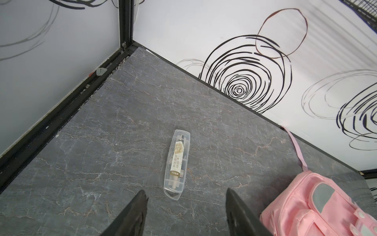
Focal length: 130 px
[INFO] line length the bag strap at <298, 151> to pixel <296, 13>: 425 mm
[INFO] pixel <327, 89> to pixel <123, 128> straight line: 621 mm
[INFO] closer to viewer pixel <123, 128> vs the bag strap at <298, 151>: pixel <123, 128>
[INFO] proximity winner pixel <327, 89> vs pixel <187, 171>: pixel <187, 171>
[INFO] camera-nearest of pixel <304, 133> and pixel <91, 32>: pixel <91, 32>
